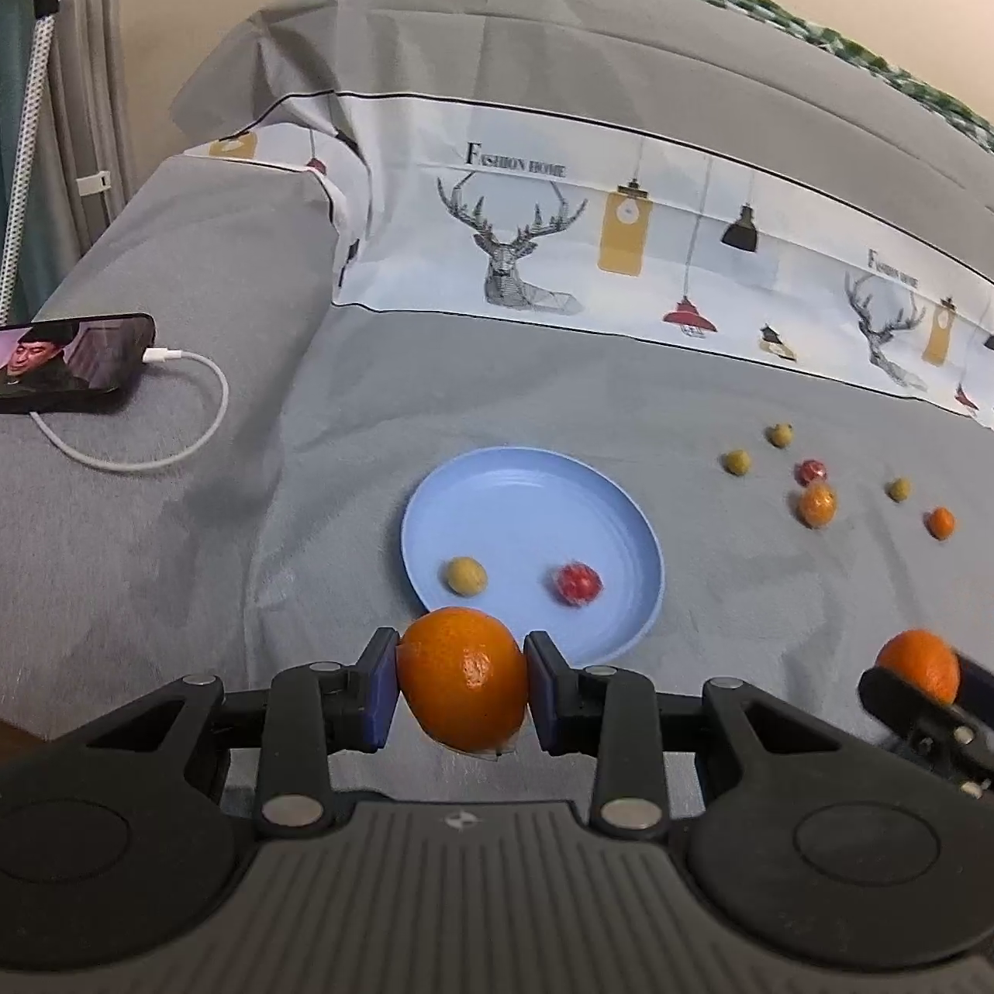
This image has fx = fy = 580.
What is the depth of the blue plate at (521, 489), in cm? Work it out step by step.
Physical size ≈ 20.4 cm
Edges: (408, 500), (663, 593)
Size in pixels = √((663 − 408)² + (593 − 500)²) = 271 px
Depth = focal length × physical size / size in pixels = 580 × 20.4 / 271 = 43.7 cm
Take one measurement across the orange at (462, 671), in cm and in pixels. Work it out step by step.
Physical size ≈ 3.6 cm
Edges: (459, 607), (466, 753)
Size in pixels = √((466 − 459)² + (753 − 607)²) = 146 px
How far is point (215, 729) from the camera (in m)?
0.08
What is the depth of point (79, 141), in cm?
58.1
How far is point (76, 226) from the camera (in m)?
0.67
